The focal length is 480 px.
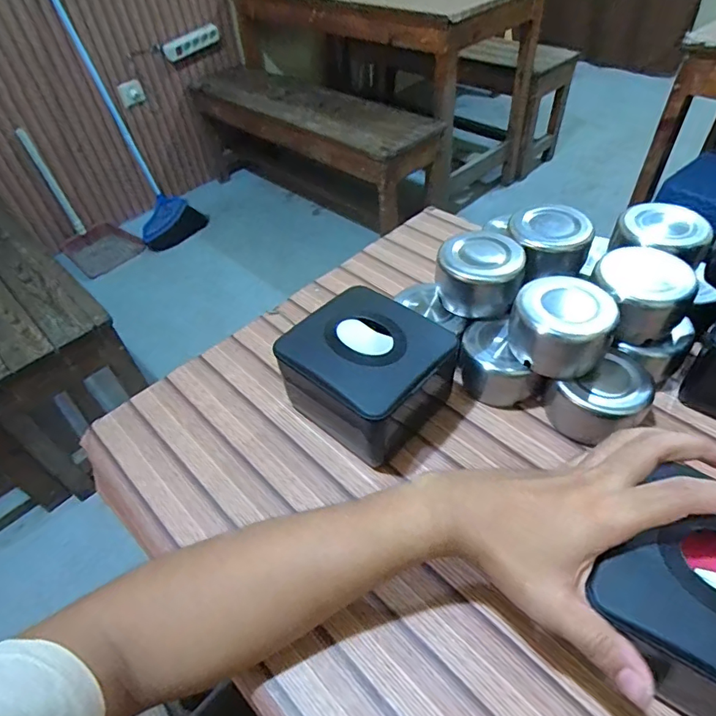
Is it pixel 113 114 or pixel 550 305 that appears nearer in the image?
pixel 550 305

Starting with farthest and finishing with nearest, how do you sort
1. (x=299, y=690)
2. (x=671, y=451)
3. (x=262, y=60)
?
(x=262, y=60) > (x=299, y=690) > (x=671, y=451)

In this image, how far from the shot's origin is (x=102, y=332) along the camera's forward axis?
3.501ft

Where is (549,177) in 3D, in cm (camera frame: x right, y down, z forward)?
(86.4, -81.7, 216.9)

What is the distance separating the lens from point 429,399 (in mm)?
479

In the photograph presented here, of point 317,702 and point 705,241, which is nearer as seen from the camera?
point 317,702

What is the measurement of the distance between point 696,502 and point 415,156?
1.619m

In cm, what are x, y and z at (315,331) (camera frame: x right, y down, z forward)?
(-3.7, -2.2, 41.3)

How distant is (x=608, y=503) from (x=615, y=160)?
232.6 cm

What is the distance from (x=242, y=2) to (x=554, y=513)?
2762 millimetres

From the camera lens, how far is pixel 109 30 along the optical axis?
6.572 ft

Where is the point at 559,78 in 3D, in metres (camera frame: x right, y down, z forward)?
(0.836, -1.161, 1.992)

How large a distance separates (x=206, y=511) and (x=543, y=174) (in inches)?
89.06

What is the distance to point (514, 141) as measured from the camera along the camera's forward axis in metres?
2.059

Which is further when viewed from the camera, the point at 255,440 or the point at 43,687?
the point at 255,440

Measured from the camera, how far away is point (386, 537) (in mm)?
297

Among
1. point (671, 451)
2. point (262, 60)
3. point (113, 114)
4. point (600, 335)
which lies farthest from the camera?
point (262, 60)

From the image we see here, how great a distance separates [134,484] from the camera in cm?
43.6

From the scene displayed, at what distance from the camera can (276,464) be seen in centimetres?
43.6

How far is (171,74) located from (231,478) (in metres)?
2.480

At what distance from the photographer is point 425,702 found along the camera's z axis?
306 millimetres

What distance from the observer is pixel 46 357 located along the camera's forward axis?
100.7cm

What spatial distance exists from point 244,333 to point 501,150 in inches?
77.46
